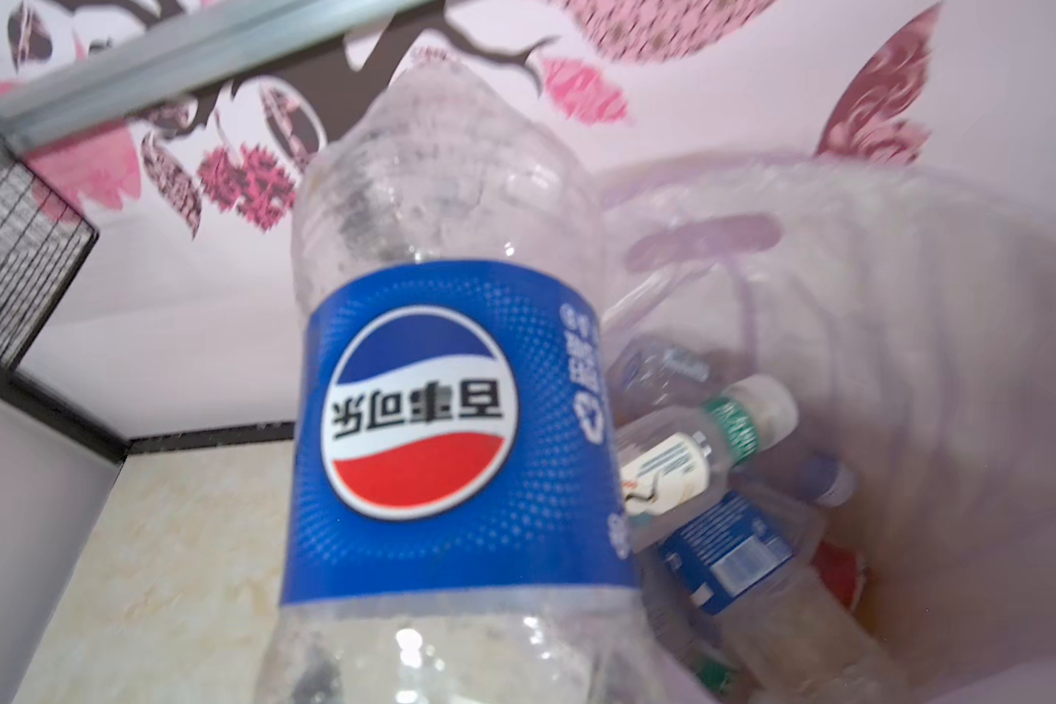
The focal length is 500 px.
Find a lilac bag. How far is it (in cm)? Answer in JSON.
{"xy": [988, 365], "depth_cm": 24.1}
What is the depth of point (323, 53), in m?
0.345
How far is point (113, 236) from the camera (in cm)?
48.9
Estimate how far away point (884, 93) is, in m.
0.344
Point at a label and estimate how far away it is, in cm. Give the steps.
Pixel: (726, 550)
Edge pixels: (683, 583), (767, 519)
Apparent size = √((767 − 683)² + (583 − 519)²) = 106 px
Actual size ≈ 6.0 cm
Distance = focal length × actual size ÷ apparent size = 500 × 6.0 ÷ 106 = 28.3 cm
